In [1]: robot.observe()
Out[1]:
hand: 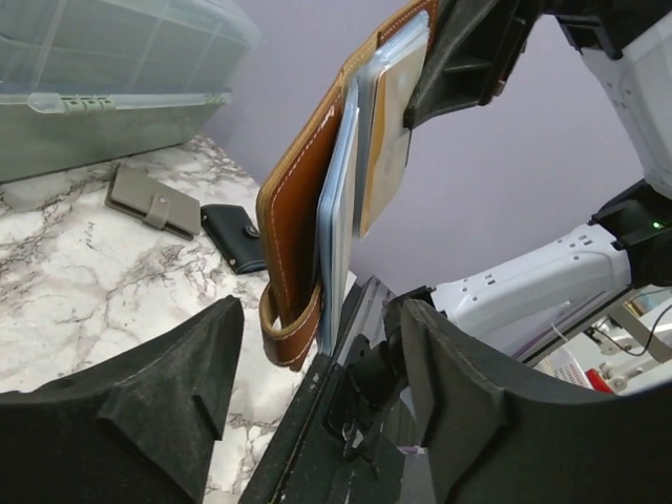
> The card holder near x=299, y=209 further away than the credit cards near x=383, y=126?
no
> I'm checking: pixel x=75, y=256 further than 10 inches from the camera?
yes
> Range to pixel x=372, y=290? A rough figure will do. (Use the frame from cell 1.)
Its depth is about 30 inches.
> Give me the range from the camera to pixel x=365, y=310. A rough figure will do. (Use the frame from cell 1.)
27 inches, roughly.
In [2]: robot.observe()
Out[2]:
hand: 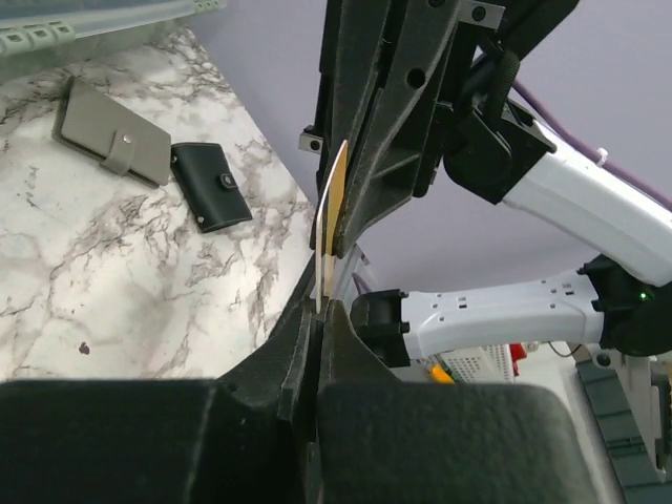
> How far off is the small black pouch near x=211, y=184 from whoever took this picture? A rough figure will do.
Approximately 19 inches.
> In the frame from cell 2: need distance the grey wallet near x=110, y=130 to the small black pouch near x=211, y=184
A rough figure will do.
My estimate is 5 inches.
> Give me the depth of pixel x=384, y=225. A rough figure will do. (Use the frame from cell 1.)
Somewhere near 30 inches.
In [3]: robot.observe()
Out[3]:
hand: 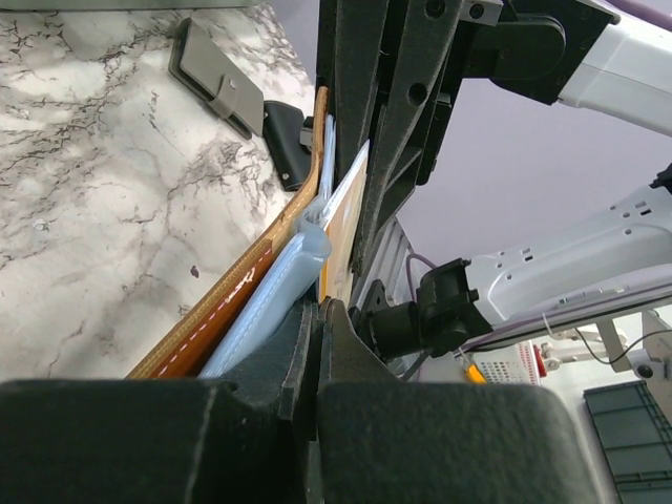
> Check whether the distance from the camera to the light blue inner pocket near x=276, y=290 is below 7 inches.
yes
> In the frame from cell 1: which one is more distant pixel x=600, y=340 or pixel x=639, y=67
Pixel x=600, y=340, it's more distant.
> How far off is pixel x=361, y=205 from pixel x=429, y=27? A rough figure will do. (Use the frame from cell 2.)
They're about 3 inches apart.
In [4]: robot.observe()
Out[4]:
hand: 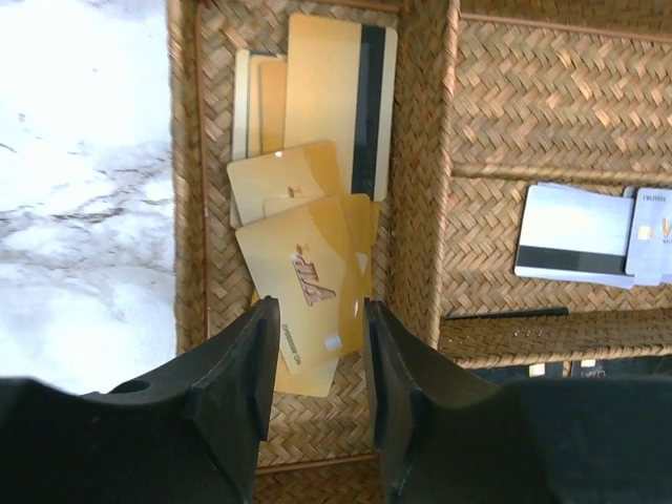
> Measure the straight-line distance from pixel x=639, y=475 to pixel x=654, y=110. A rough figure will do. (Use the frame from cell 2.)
Just about 86 inches.
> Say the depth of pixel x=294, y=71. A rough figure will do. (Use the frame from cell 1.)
Maybe 28 inches.
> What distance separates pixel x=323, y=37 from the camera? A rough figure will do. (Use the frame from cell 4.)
Looks like 8 inches.
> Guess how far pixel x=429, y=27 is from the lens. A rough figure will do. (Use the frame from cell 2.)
Roughly 7 inches.
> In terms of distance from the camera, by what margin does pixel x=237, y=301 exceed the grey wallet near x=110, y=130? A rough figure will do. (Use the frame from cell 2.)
Pixel x=237, y=301 sits 3 inches further back.
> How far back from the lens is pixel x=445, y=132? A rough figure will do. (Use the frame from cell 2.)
I'd say 8 inches.
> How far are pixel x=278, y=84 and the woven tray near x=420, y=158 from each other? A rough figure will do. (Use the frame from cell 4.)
They're about 3 inches apart.
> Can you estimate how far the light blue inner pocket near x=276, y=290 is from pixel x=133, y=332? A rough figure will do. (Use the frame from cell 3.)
About 7 inches apart.
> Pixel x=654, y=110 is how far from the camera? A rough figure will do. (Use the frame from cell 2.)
Roughly 22 inches from the viewpoint.
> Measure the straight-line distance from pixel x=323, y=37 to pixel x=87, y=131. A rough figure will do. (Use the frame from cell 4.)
Around 5 inches, point to point.
